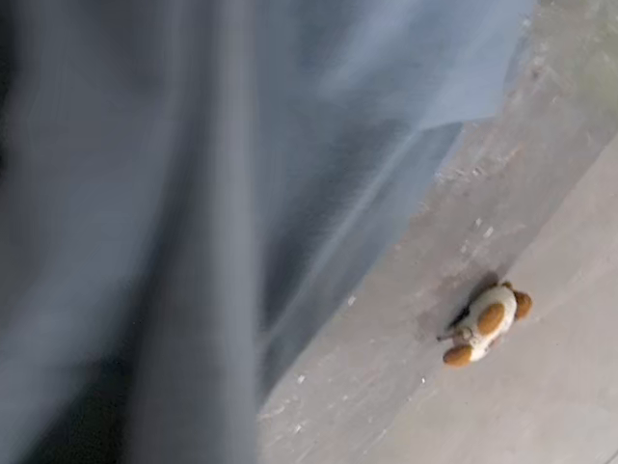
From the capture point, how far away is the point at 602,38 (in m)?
0.461

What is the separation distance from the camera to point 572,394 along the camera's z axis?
29.18 inches

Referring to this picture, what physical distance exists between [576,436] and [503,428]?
0.068 metres

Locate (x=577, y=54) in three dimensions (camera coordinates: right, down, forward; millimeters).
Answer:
(148, -92, 443)

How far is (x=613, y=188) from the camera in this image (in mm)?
742

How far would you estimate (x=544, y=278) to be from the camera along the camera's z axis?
760 millimetres

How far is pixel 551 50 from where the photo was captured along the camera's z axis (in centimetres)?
40.0

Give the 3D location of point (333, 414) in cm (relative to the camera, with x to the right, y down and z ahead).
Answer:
(1.6, 13.6, 52.0)

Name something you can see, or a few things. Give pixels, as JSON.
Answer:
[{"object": "shirt", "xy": [140, 182]}]

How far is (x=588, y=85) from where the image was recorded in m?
0.506

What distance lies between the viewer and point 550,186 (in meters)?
0.611

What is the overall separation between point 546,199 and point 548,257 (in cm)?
14.5

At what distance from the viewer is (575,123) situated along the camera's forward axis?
1.806 ft
